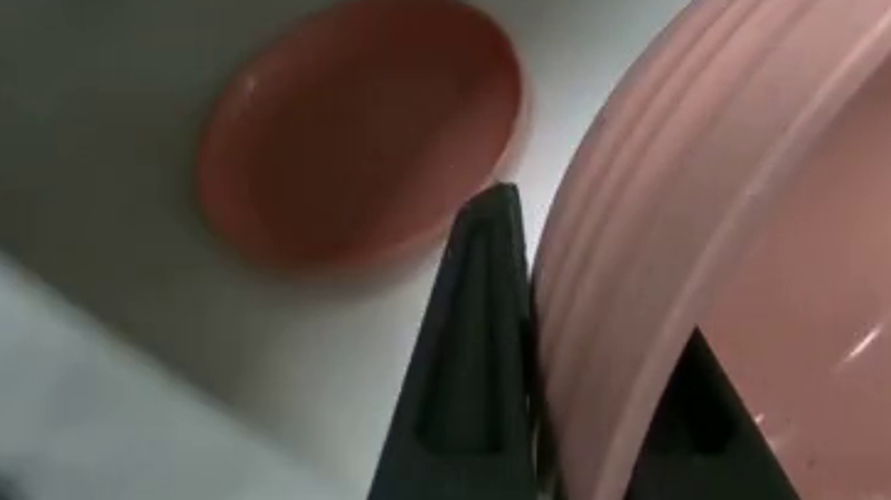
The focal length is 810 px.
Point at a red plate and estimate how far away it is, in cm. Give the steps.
Location: (360, 124)
Edge pixels: (246, 258), (471, 7)
Size in the image = √((471 − 246)² + (258 − 7)²) = 337 px
Actual size ≈ 16.6 cm
Depth = focal length × actual size / size in the image = 810 × 16.6 / 337 = 39.9 cm
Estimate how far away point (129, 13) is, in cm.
49.7
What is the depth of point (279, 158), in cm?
40.2
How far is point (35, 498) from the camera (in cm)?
15.4
